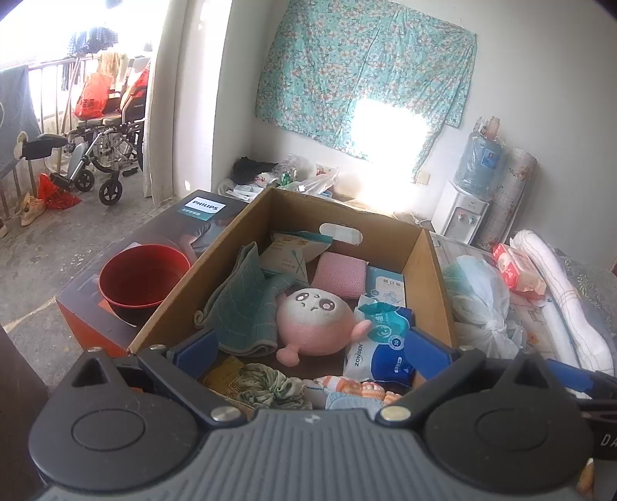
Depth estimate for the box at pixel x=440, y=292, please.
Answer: 336 millimeters
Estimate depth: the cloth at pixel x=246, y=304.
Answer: 394 millimeters
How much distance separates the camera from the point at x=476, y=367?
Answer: 73 millimeters
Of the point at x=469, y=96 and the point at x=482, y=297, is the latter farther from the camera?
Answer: no
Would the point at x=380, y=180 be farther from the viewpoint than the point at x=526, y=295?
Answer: yes
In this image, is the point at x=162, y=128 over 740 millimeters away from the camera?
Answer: yes
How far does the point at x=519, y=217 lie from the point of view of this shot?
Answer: 1806 millimeters
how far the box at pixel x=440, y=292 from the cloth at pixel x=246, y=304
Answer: 259 millimeters
